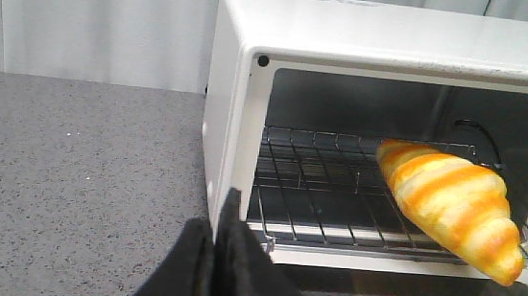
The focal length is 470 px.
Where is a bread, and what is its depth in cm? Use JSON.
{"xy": [451, 206], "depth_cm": 34.9}
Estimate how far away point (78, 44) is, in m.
0.70
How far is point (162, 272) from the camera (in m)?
0.09
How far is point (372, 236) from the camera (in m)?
0.41
